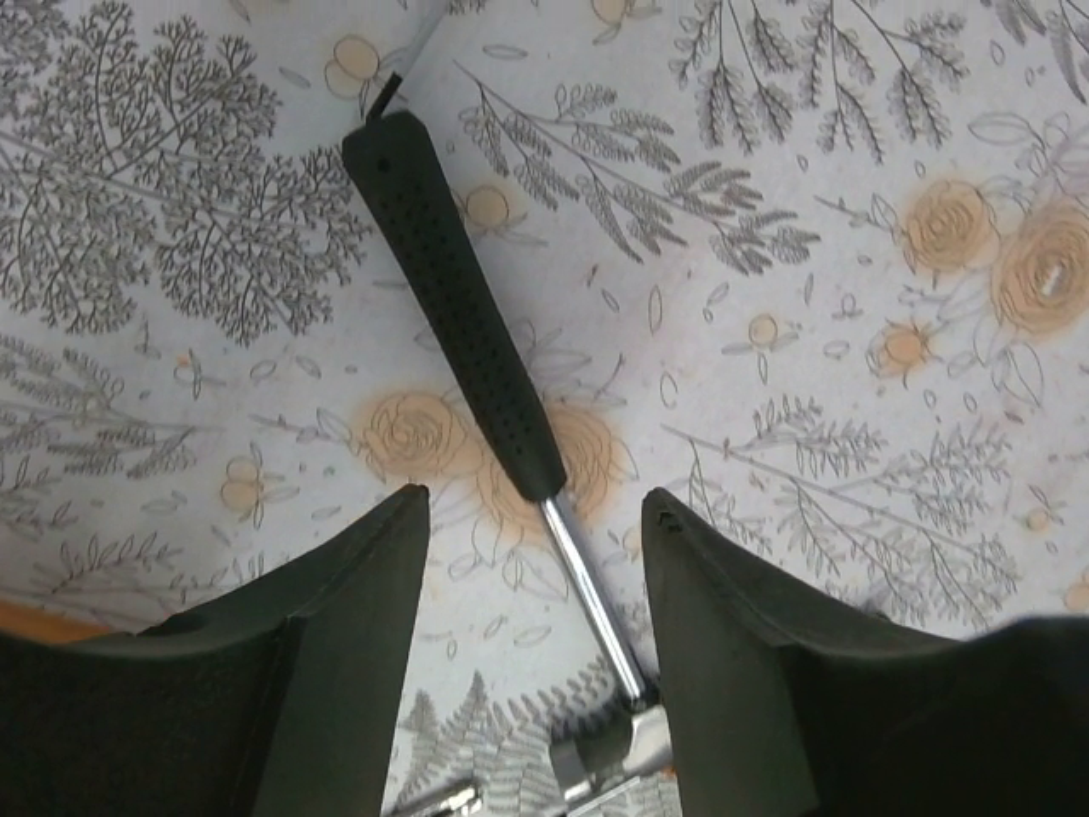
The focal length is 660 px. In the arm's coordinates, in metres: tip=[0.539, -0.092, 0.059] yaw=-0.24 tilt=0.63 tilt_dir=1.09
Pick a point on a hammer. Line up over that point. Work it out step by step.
Hammer: pixel (392, 160)
Where the gripper would land: (513, 455)
Gap right in the image ≈ -0.028 m
Gap up in the image ≈ 0.074 m
Image right, in the arm's axes = (cos(yaw), sin(yaw)) = (cos(-0.24), sin(-0.24)) = (0.971, -0.238)
Image up, in the arm's axes = (-sin(yaw), cos(yaw)) = (0.238, 0.971)
Move = gap right * image right + gap up * image up = -0.028 * (0.971, -0.238) + 0.074 * (0.238, 0.971) = (-0.010, 0.079) m
Goal = tip + move = (0.539, -0.092) + (-0.010, 0.079) = (0.529, -0.013) m
Distance to move = sqrt((-0.010)^2 + 0.079^2) = 0.080 m
Already lined up (within 0.02 m)? 0.080 >= 0.02, so no
